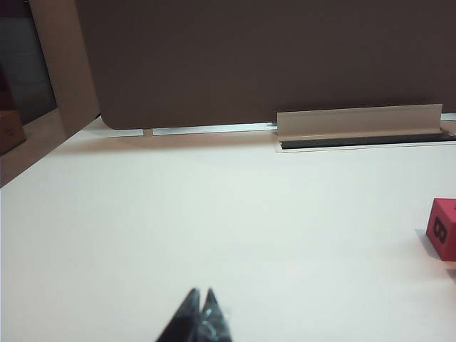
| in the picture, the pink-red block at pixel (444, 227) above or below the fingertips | above |
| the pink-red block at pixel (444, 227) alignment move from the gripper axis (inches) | right: 9.1, down: 5.5 |
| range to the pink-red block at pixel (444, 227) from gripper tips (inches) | 13.5 |
